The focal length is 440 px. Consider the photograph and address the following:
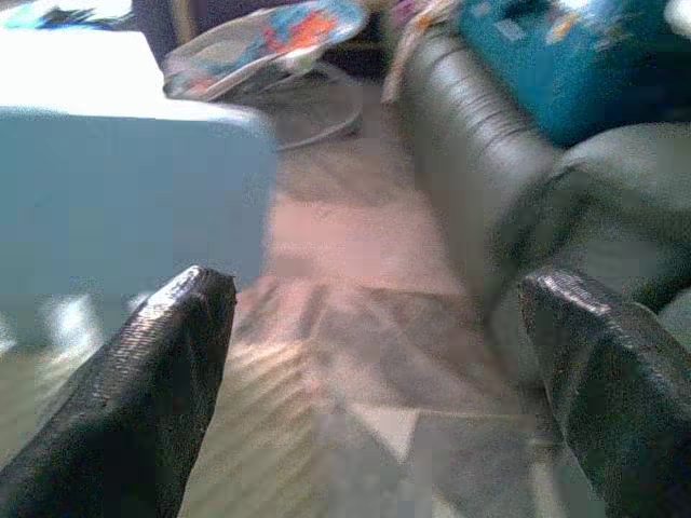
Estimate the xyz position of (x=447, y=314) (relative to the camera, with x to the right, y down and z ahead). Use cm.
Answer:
(23.4, 14.0, 100.2)

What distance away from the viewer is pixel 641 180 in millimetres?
500

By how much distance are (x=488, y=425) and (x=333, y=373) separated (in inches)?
12.53

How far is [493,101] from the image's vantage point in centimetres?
85.8

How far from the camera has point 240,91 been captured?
1266mm

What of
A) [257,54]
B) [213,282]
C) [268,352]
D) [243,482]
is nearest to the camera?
[213,282]

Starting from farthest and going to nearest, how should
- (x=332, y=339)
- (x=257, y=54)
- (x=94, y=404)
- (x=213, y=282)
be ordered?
1. (x=257, y=54)
2. (x=332, y=339)
3. (x=213, y=282)
4. (x=94, y=404)

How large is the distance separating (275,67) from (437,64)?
0.489 metres

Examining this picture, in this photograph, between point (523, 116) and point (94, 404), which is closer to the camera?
point (94, 404)

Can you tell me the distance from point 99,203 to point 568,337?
400mm

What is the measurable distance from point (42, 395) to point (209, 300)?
1.412ft

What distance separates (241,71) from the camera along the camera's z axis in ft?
4.002

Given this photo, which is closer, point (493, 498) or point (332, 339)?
point (493, 498)

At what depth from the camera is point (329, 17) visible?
1420 mm

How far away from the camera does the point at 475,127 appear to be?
85.4 centimetres

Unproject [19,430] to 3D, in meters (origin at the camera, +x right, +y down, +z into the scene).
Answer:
(-0.286, 0.155, 0.383)

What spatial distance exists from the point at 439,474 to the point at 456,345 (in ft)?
0.877

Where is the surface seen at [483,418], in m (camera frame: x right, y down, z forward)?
(0.269, 0.321, 0.850)

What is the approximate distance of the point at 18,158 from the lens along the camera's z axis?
13.83 inches

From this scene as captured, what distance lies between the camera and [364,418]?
832 mm

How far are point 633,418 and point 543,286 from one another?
3.0 cm

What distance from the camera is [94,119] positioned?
345 millimetres

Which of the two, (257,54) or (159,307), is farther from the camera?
(257,54)
